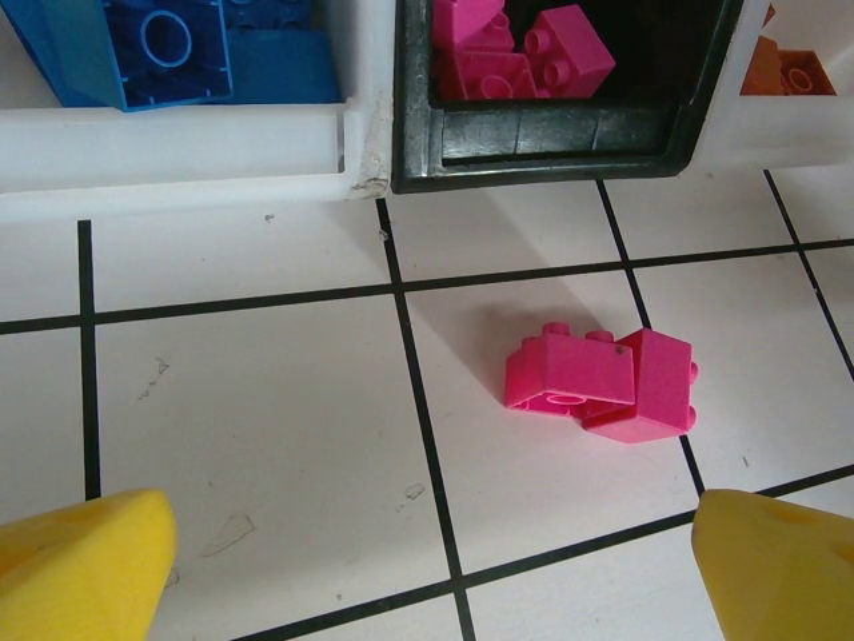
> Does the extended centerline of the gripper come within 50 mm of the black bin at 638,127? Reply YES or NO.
NO
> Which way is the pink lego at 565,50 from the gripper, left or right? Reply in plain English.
The answer is right.
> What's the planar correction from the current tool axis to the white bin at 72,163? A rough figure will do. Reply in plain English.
Move the gripper 94 mm to the left and 49 mm up.
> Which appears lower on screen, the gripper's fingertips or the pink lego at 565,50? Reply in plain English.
In the image, the gripper's fingertips appear lower than the pink lego at 565,50.
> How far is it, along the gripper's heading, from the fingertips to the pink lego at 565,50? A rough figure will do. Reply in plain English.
Estimated 161 mm.
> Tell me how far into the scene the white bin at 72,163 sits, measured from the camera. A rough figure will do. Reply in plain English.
The depth is 137 mm.
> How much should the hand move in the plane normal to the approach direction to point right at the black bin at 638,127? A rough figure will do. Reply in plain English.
In the gripper frame, pointing the fingers straight at the black bin at 638,127 calls for a shift of 76 mm to the right and 51 mm up.
